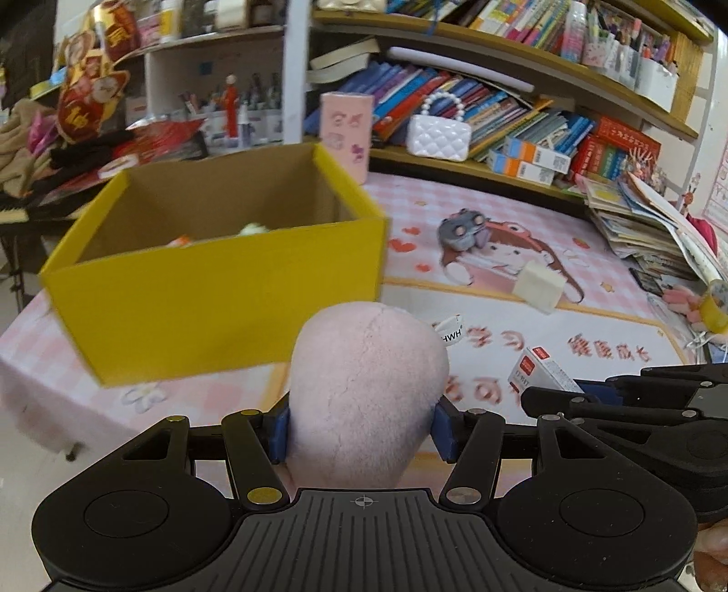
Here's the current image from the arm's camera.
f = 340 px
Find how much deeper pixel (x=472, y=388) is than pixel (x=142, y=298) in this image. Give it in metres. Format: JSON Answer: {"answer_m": 0.082}
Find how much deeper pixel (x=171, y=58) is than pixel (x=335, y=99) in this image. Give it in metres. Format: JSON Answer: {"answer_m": 0.130}
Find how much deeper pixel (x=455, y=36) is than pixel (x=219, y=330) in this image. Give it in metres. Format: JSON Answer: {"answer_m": 0.267}
